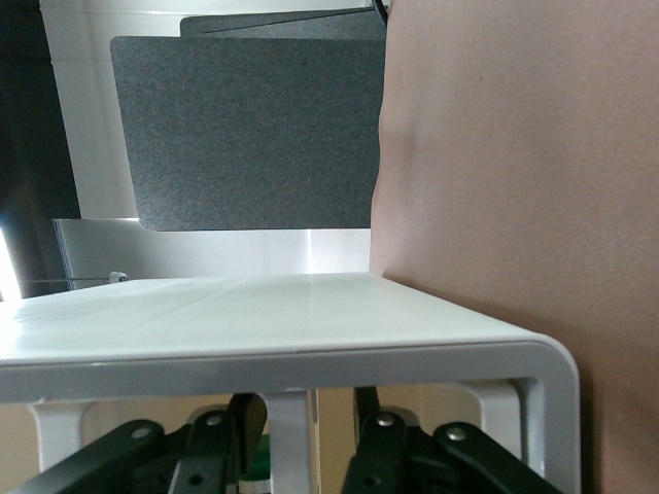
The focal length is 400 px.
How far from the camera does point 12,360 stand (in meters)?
0.108

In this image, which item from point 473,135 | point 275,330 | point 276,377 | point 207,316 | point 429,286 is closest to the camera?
point 276,377

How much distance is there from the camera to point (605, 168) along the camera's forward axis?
114 millimetres

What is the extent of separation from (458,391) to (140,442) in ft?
0.310

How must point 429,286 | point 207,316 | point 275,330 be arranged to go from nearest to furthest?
point 275,330
point 207,316
point 429,286

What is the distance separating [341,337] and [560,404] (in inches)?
2.70

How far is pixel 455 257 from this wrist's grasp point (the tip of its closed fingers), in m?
0.124

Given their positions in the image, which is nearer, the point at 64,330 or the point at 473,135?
the point at 64,330

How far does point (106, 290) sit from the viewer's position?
31.5cm

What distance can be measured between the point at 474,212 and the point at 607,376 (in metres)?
0.108

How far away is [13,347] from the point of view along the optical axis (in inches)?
4.92

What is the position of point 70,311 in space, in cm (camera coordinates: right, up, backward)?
(-13.6, -3.1, -20.5)

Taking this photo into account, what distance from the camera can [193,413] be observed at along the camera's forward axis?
13.8 centimetres

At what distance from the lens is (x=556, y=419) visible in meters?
0.118

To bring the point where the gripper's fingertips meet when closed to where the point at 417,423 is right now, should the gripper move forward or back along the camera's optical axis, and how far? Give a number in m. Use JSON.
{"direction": "back", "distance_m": 0.019}

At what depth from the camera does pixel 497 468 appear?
0.095m

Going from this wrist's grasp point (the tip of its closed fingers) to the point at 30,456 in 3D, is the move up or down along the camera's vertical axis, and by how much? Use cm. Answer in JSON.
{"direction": "down", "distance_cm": 2.1}

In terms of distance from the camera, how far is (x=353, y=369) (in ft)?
0.360

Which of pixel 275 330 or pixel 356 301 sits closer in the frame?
pixel 275 330

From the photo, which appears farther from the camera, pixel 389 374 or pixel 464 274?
pixel 464 274

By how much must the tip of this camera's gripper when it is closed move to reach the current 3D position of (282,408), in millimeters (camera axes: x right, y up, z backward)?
(-4, 18, 51)

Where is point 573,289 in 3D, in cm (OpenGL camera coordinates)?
(7.9, -1.3, -13.0)

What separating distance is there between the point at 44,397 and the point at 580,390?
15.9 centimetres

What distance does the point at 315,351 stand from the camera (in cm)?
10.9

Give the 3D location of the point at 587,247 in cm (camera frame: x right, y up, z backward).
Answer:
(7.9, 0.1, -12.3)

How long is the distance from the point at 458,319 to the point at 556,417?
0.138 feet

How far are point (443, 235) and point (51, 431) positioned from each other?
21.7 cm
